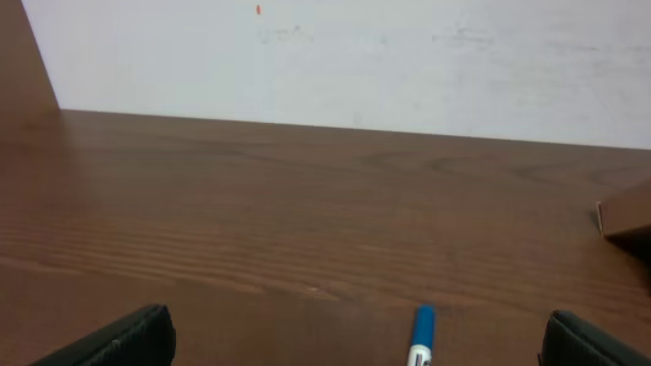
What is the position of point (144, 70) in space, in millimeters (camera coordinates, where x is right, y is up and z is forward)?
(-285, 178, 655)

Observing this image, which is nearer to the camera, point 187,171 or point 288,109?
point 187,171

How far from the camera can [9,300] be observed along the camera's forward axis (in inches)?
13.25

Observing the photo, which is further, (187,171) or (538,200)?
(187,171)

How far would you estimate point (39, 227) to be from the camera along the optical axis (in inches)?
16.53

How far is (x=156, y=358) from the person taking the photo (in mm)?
92

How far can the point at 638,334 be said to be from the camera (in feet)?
0.93

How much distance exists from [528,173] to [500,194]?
0.242 feet

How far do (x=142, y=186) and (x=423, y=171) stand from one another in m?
0.34

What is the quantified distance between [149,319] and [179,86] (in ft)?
2.06

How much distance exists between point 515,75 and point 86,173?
0.58 meters

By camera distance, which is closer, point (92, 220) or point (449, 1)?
point (92, 220)

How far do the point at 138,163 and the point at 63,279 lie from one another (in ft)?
0.69

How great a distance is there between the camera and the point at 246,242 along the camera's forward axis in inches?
15.49

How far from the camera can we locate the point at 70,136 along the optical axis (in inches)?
24.15

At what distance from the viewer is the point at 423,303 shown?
1.050 feet

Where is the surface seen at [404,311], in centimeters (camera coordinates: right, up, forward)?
(6.3, -10.3, 31.4)

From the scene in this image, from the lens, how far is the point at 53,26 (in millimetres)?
651

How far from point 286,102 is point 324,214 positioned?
0.26 m

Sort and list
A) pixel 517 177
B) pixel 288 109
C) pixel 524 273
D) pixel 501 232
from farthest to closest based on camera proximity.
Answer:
pixel 288 109, pixel 517 177, pixel 501 232, pixel 524 273

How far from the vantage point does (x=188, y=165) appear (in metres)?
0.53

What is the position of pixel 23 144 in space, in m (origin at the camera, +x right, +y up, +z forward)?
(-0.421, 0.054, 0.589)

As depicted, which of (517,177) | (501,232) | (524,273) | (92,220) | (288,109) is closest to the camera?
(524,273)
